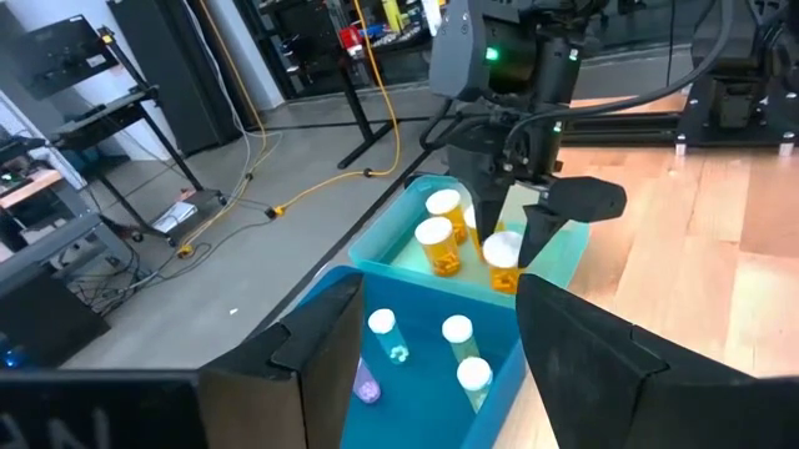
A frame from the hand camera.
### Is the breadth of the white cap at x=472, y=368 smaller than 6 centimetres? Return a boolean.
true

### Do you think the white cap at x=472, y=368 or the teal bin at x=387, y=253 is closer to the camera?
the white cap

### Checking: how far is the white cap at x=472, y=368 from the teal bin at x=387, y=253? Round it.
26 centimetres

